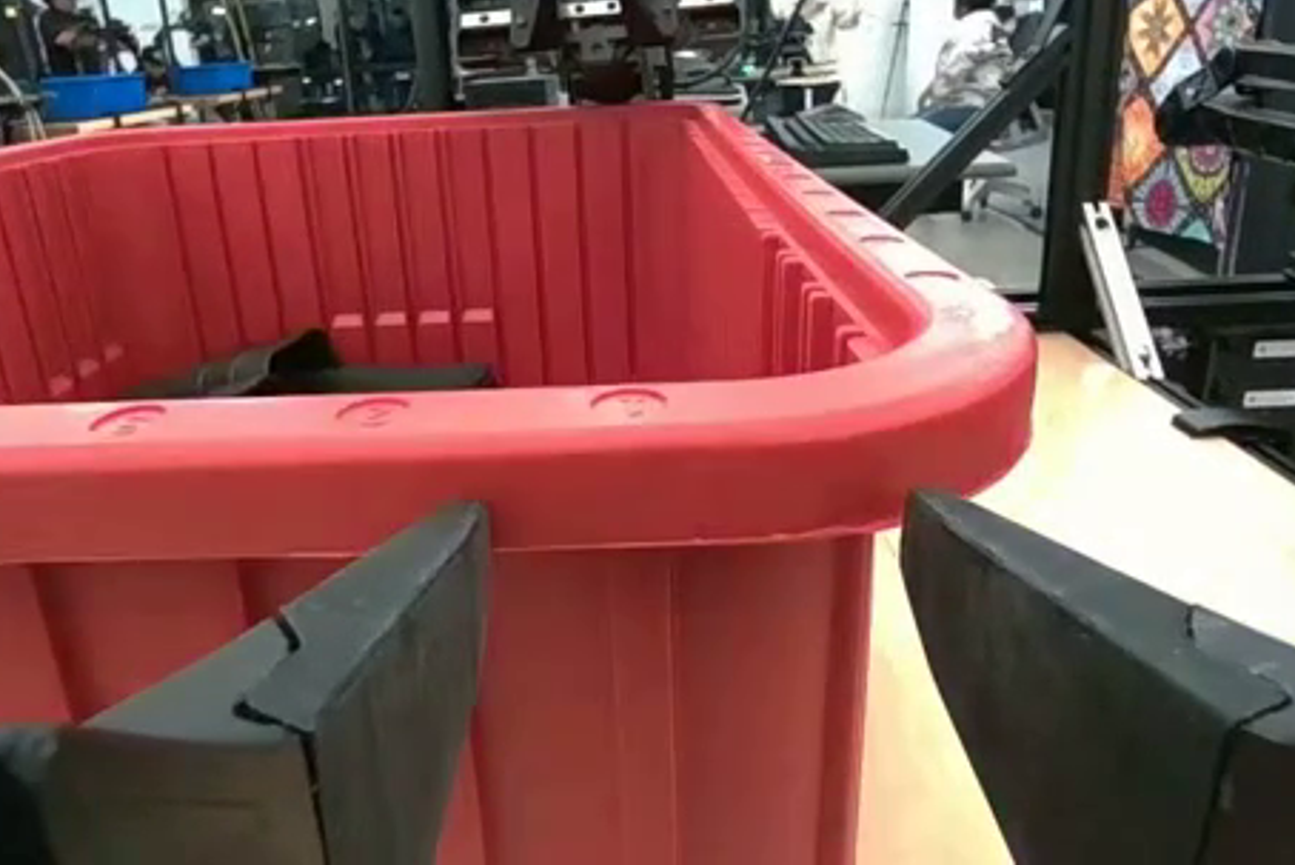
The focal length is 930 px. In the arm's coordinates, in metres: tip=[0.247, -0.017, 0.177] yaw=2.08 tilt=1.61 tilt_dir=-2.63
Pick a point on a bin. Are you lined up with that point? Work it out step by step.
Bin: at (731, 492)
Going straight down, the gripper lands at: (688, 521)
Gap right in the picture ≈ 0.007 m
Gap up in the picture ≈ 0.014 m
Picture right, in the arm's axes = (cos(yaw), sin(yaw)) = (cos(2.08), sin(2.08)) = (-0.487, 0.873)
Picture up, in the arm's axes = (-sin(yaw), cos(yaw)) = (-0.873, -0.487)
Move = gap right * picture right + gap up * picture up = 0.007 * (-0.487, 0.873) + 0.014 * (-0.873, -0.487) = (-0.016, -0.001) m
Target = tip + move = (0.247, -0.017) + (-0.016, -0.001) = (0.231, -0.018) m
Distance to move = sqrt((-0.016)^2 + (-0.001)^2) = 0.016 m
Lined up (within 0.02 m)? 0.016 < 0.02, so yes
